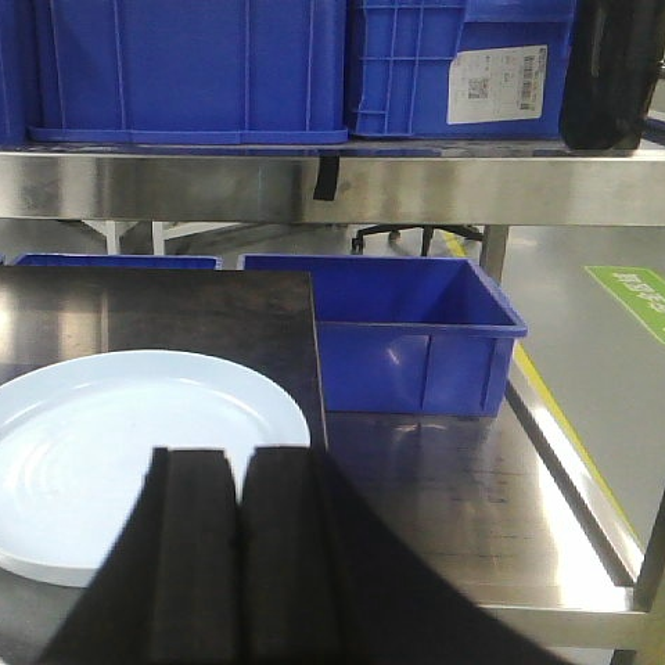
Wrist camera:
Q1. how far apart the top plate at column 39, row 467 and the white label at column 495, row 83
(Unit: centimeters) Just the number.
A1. 61.9

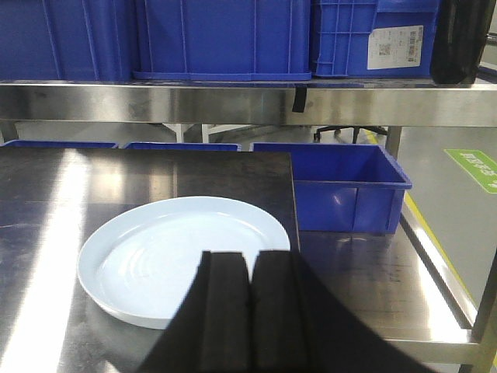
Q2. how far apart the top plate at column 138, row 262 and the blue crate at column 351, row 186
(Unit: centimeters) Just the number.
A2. 83.9

